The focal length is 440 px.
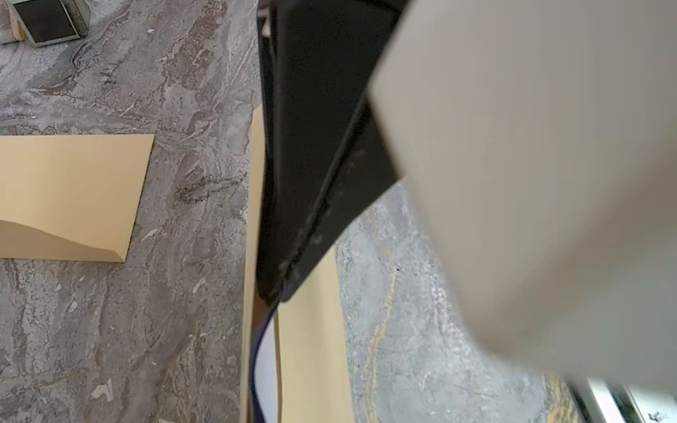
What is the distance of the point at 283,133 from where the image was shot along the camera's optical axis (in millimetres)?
95

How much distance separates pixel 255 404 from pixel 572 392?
0.230 meters

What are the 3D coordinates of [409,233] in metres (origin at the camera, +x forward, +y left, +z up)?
(0.309, -0.043, -0.014)

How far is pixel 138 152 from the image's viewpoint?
332 millimetres

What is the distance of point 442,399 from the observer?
0.854ft

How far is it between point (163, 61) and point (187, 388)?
0.273 m

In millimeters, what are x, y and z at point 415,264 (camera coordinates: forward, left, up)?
(299, -45, -31)

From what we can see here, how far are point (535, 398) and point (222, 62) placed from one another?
324mm

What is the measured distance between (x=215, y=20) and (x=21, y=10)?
177mm

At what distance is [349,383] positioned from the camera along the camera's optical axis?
0.259 metres

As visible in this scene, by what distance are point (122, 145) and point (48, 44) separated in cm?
16.1

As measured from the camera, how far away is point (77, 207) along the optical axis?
304mm

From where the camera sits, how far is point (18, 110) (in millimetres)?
349

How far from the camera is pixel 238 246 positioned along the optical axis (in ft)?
0.977

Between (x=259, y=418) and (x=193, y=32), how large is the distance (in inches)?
15.41

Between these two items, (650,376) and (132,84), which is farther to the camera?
(132,84)

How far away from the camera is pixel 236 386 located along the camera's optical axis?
25.3 cm

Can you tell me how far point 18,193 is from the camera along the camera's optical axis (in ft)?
1.005

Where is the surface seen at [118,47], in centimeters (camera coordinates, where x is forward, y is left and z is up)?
(39.3, 21.2, 14.8)
